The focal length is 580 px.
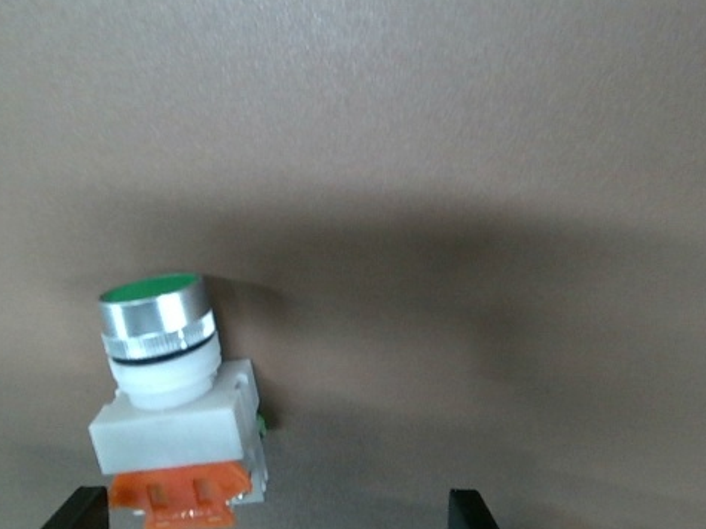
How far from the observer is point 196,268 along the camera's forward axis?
15.0 centimetres

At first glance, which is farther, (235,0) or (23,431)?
(23,431)

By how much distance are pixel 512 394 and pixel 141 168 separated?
0.117 m

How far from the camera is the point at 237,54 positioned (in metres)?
0.134

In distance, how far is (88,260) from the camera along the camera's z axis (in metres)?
0.149

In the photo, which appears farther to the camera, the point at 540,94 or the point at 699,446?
the point at 699,446

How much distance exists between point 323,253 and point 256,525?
0.301 ft

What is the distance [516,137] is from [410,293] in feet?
0.153

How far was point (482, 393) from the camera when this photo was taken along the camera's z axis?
0.163m

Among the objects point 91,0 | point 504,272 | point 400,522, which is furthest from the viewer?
point 400,522

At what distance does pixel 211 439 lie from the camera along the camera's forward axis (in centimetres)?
13.5

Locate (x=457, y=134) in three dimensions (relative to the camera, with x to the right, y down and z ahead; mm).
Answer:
(25, -31, 141)

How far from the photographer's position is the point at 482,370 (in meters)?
0.161

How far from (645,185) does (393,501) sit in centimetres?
11.3

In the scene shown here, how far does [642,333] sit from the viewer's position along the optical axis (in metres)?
0.158

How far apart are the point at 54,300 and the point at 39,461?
54 mm

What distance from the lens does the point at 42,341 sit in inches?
6.13

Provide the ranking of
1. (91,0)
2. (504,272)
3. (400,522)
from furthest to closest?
(400,522) > (504,272) > (91,0)

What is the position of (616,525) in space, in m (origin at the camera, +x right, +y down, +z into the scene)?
(0.080, 0.080, 0.177)

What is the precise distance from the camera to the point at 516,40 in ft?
0.443

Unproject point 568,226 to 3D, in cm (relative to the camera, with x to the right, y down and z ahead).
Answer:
(5.4, -0.9, 14.9)

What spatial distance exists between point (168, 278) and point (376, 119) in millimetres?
67

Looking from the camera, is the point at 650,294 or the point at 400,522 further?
the point at 400,522
